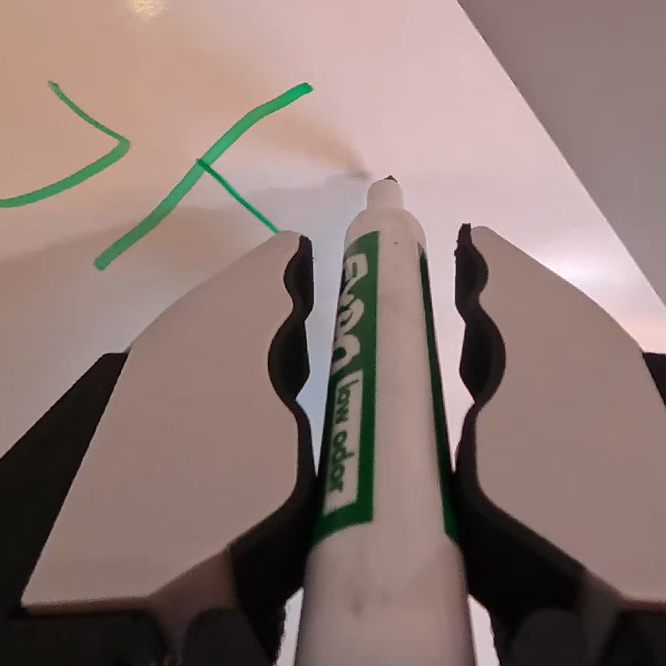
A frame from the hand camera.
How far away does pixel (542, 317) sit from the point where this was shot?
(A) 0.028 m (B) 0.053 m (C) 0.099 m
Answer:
C
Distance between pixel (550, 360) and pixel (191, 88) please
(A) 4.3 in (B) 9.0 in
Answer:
A
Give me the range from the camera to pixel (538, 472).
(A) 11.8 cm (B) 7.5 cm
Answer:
B
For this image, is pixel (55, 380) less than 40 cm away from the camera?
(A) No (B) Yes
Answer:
B
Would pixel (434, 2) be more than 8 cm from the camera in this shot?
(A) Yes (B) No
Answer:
A
